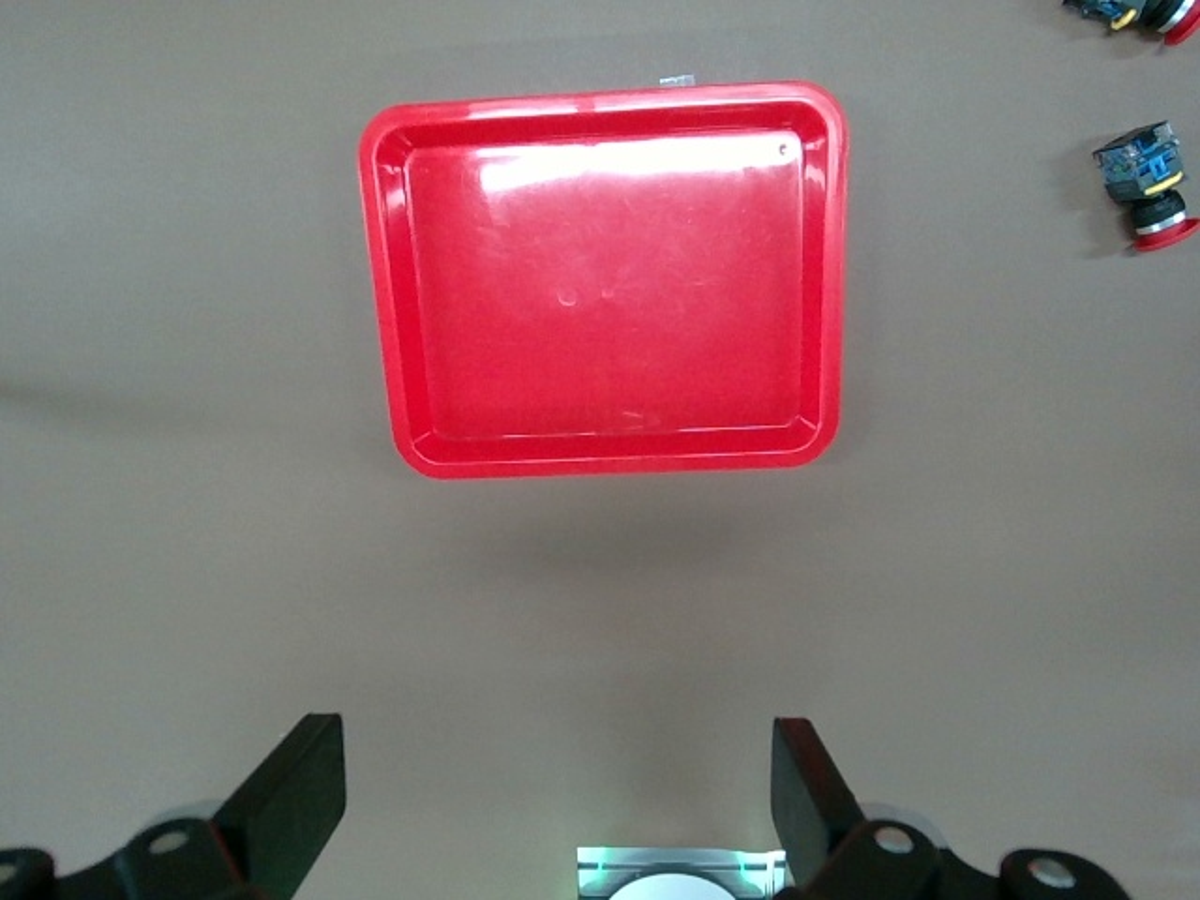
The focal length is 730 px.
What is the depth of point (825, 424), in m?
0.54
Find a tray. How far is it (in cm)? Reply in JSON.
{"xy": [606, 270], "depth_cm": 53.7}
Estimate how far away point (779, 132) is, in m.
0.51
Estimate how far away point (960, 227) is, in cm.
51.8
